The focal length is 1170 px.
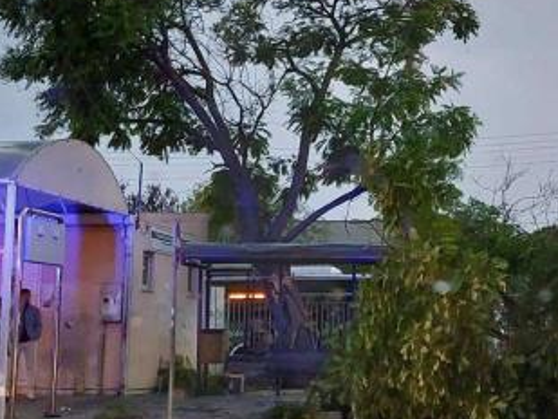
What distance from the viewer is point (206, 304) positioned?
20.9 meters

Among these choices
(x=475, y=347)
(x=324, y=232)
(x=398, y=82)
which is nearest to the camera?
(x=475, y=347)

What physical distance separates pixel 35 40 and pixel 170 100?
2.59 m

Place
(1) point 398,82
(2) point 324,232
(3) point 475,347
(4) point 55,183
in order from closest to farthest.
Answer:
(3) point 475,347 < (4) point 55,183 < (1) point 398,82 < (2) point 324,232

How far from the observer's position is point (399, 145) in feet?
42.4

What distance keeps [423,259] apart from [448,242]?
367mm

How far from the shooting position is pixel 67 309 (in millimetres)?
18458

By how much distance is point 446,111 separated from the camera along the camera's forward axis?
66.8ft

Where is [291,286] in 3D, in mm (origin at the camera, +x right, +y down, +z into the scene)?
(226, 1314, 20065)

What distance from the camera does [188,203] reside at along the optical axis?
5605 cm

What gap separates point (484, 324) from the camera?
1221 centimetres

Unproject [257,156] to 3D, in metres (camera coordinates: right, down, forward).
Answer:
(-0.40, -1.02, 22.50)

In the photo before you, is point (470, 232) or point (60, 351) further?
point (60, 351)

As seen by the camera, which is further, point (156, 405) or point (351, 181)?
point (351, 181)

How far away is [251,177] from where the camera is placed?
22.4m

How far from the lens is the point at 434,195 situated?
1277 cm

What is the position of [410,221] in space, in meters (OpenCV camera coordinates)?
(1.44, 0.13, 12.71)

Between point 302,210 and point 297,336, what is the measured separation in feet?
18.0

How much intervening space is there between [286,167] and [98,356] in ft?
19.4

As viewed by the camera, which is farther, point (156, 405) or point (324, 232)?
point (324, 232)

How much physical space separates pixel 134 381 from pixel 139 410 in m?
3.45

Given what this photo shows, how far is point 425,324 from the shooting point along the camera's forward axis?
11.9 meters

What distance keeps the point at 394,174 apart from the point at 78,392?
26.1 ft
